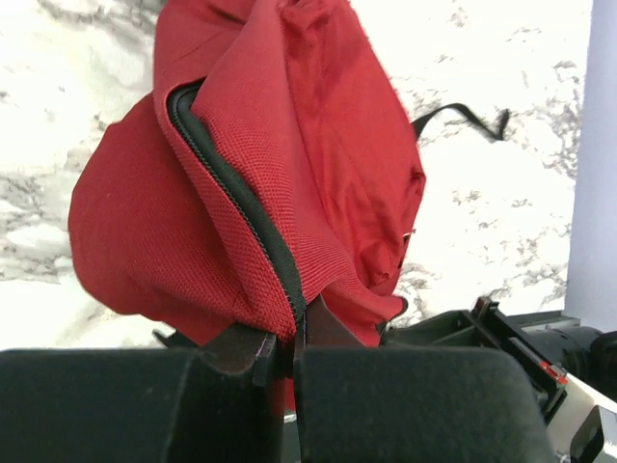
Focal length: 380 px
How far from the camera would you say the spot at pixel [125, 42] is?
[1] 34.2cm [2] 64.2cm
1
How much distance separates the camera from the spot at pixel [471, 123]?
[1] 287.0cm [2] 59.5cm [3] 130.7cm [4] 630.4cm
2
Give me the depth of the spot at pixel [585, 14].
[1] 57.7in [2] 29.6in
2
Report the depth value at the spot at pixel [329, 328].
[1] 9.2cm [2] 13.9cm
1
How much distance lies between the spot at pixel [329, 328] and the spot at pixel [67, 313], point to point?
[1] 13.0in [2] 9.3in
1
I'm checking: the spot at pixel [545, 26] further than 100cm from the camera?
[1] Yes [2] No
2
